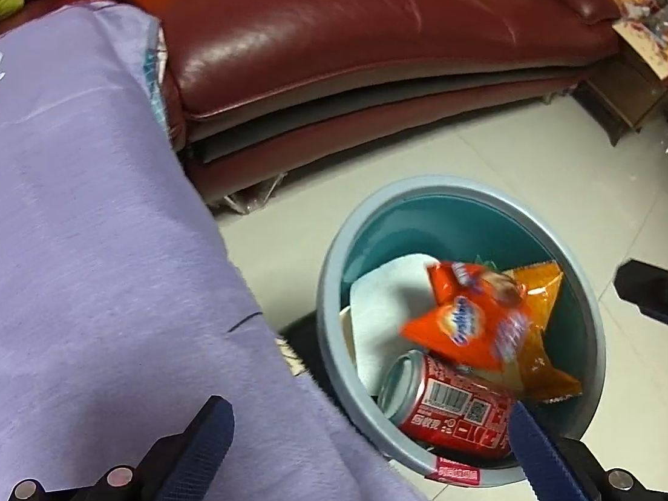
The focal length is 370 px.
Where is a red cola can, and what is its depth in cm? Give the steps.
Pixel: (447, 408)
Edges: (433, 445), (465, 374)
Span in the image = sqrt((465 - 433)^2 + (445 - 374)^2) = 78 px
Actual span: about 4.9 cm
Distance from the camera = focal length * actual span / span in the image = 370 * 4.9 / 78 = 23.2 cm
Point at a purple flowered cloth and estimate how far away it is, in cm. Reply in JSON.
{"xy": [71, 299], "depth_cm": 11.5}
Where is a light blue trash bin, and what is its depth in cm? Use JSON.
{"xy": [457, 219], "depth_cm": 31.1}
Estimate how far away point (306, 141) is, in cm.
58.5
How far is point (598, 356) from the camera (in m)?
0.259
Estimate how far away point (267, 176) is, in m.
0.600
